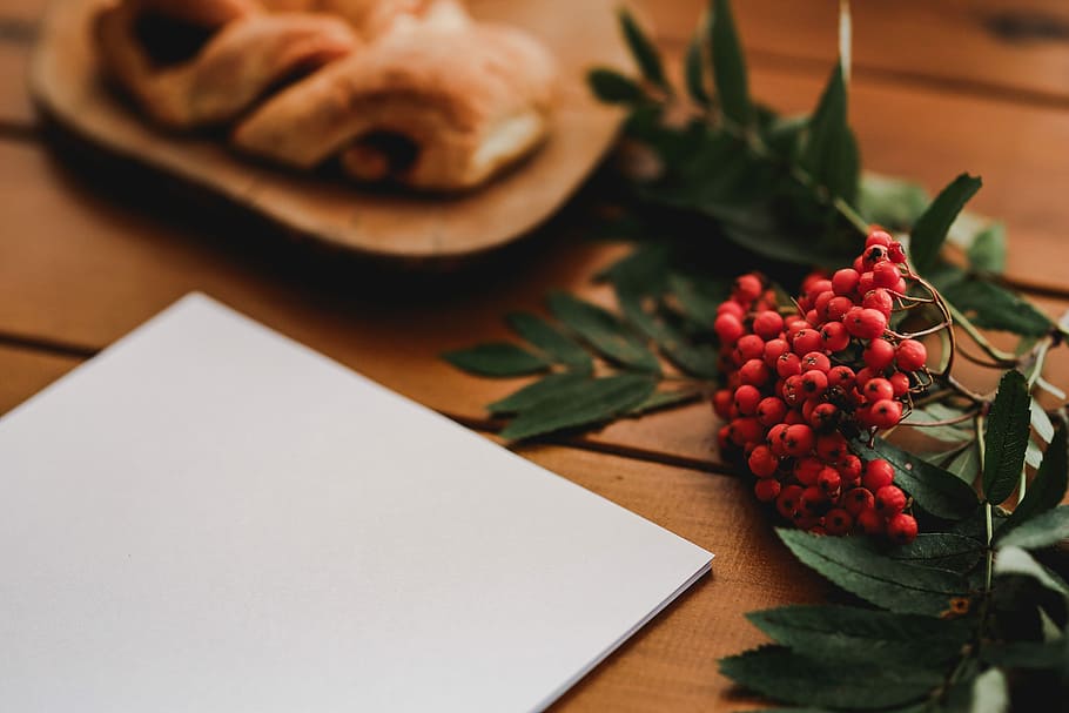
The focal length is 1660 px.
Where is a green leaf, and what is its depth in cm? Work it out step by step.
Location: (864, 633)
Edges: (746, 617), (967, 640)
Size in pixels = √((967 - 746)² + (640 - 617)²) = 222 px
Physical size ≈ 6.6 cm
Distance = focal length · physical size / size in pixels = 1660 · 6.6 / 222 = 49.4 cm
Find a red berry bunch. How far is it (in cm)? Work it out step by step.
Location: (821, 390)
Edges: (821, 275), (821, 531)
Size in pixels = 531 - 275 = 256 px
Physical size ≈ 8.1 cm
Distance = focal length · physical size / size in pixels = 1660 · 8.1 / 256 = 52.5 cm
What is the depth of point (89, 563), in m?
0.548
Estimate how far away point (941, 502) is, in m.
0.522
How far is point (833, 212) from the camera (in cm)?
63.8
